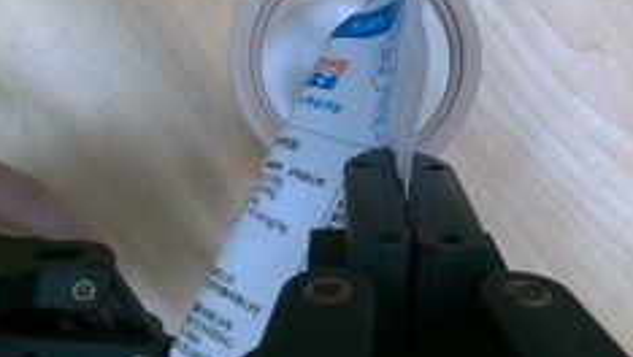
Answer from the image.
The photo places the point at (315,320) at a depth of 6.8 centimeters.
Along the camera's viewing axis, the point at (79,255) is 13.1 centimeters out.
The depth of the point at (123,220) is 27.8 centimeters.
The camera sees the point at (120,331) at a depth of 13.8 centimeters.
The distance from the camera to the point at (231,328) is 12.4 centimeters.
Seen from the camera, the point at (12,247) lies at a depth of 12.8 centimeters.
